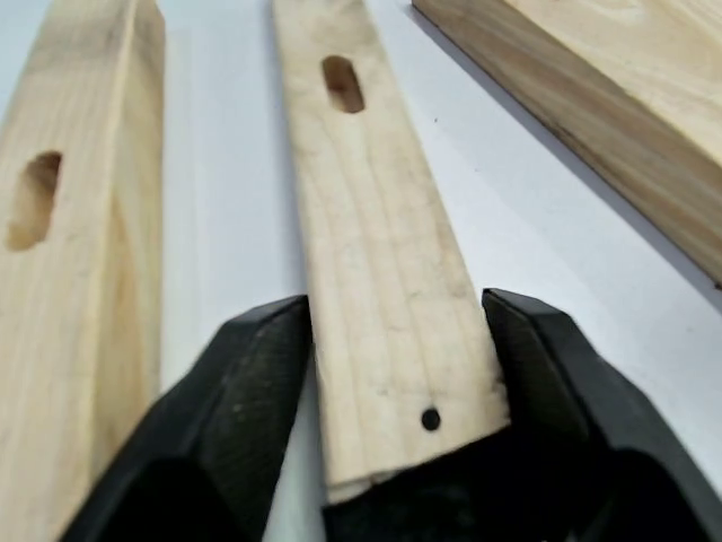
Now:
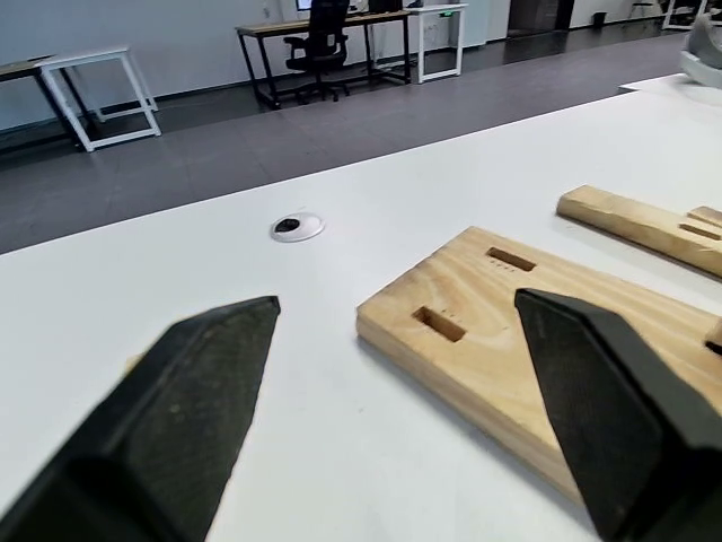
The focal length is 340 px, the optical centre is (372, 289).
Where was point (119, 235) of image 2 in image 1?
out of view
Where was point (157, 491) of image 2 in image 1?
on the gripper
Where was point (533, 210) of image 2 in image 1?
out of view
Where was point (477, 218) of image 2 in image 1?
out of view
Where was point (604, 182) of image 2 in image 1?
out of view
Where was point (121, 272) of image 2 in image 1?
out of view
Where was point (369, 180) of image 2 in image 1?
out of view
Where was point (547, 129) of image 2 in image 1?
out of view
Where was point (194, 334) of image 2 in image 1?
on the gripper
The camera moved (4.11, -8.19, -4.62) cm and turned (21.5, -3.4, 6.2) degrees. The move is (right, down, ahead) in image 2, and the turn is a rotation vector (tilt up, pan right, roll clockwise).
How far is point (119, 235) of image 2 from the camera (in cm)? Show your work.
Same point in image 1: out of view, so can't triangulate
Estimated depth ≈ 37.4 cm
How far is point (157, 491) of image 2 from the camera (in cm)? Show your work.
Same point in image 1: it moves with the camera, so can't triangulate
Estimated depth ≈ 5.2 cm
